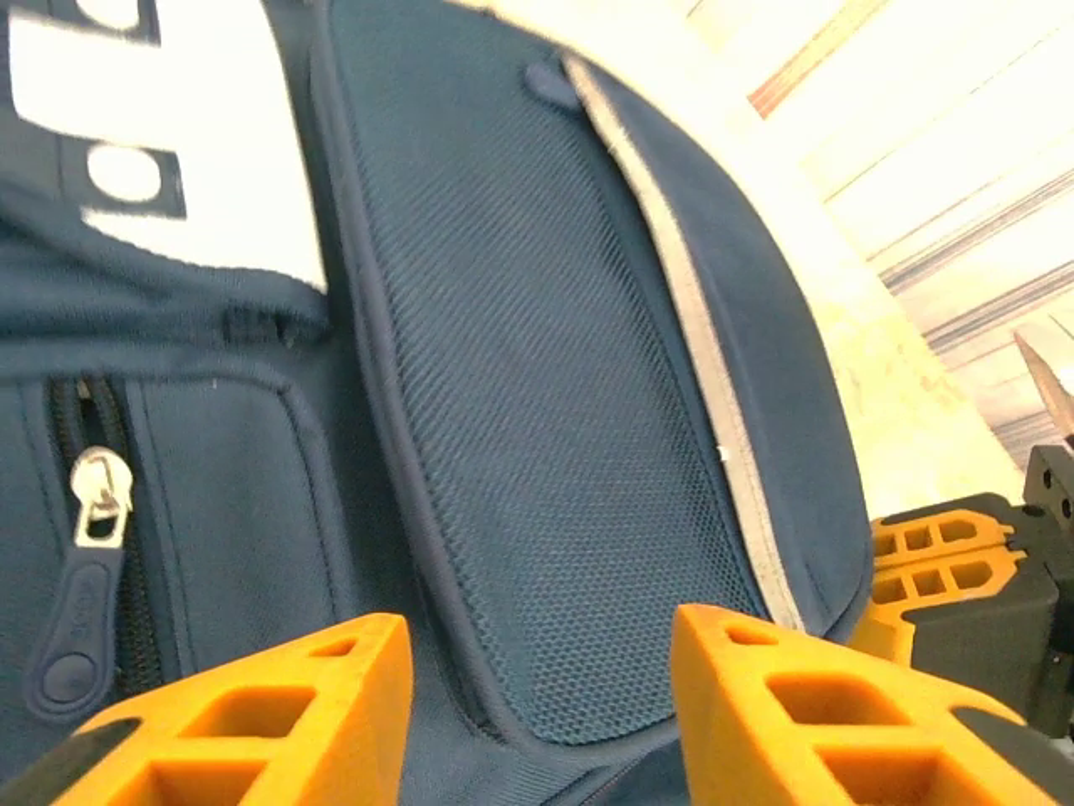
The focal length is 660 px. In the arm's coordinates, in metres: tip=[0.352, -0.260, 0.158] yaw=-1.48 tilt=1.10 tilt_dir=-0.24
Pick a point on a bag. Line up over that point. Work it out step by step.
Bag: pixel (549, 437)
Where the gripper would land: (420, 686)
Offset right in the picture ~ 0.029 m
Offset up in the picture ~ 0.061 m
Picture right, in the arm's axes = (cos(yaw), sin(yaw)) = (cos(-1.48), sin(-1.48)) = (0.091, -0.996)
Picture up, in the arm's axes = (-sin(yaw), cos(yaw)) = (0.996, 0.091)
Move = offset right * picture right + offset up * picture up = 0.029 * (0.091, -0.996) + 0.061 * (0.996, 0.091) = (0.063, -0.023) m
Goal = tip + move = (0.352, -0.260) + (0.063, -0.023) = (0.415, -0.283) m
Length of the move = sqrt(0.063**2 + (-0.023)**2) = 0.067 m
Lined up before moving (within 0.02 m)? 0.067 >= 0.02, so no
